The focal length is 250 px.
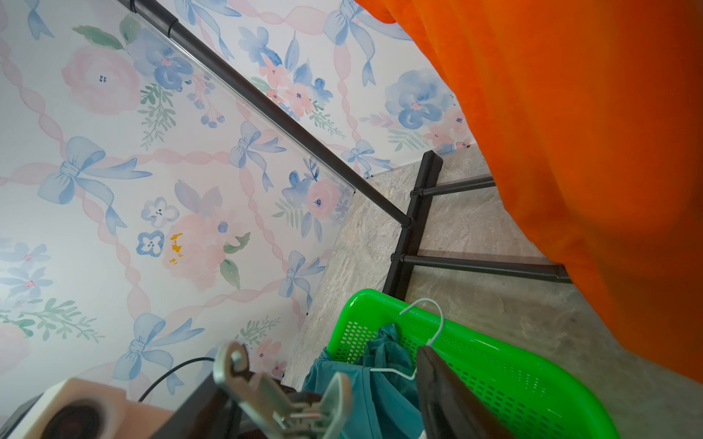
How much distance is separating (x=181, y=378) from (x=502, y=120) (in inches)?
32.66

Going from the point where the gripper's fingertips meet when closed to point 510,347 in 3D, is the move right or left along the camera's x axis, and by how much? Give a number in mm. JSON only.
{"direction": "right", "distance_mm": 186}

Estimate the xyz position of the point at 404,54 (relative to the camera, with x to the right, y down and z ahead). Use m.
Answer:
(0.134, -0.304, 0.483)

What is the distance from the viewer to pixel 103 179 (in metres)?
0.56

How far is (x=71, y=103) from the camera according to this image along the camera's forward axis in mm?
536

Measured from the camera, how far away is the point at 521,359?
251 mm

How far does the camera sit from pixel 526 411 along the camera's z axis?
0.29 meters

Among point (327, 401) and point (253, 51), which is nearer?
point (327, 401)

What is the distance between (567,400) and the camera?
8.87 inches

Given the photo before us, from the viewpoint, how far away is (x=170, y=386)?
0.62 m

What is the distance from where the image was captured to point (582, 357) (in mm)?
288

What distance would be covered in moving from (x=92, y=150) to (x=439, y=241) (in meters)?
0.79

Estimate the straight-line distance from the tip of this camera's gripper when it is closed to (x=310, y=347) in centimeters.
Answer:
65.1

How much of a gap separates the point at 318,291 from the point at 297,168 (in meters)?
0.39

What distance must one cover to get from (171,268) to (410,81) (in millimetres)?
702

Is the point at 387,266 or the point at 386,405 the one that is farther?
the point at 387,266

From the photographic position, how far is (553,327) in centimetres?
31.8

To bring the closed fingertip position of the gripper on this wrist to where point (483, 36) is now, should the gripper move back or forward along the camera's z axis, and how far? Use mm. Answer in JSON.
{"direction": "forward", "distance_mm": 66}

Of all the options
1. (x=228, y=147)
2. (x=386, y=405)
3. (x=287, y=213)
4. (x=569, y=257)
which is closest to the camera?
(x=569, y=257)

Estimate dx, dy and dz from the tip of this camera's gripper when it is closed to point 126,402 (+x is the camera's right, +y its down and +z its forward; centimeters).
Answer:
(-10.9, 3.7, 3.1)

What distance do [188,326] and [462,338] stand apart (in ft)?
2.13

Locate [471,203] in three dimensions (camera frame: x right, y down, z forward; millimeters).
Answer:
(276, -30, 499)

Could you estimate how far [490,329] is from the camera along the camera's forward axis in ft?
1.22

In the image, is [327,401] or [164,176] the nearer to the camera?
[327,401]

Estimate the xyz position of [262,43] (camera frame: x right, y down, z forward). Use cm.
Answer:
(-17.7, -39.7, 59.1)

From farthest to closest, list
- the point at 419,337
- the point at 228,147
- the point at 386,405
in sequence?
1. the point at 228,147
2. the point at 419,337
3. the point at 386,405

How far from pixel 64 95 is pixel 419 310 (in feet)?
2.69
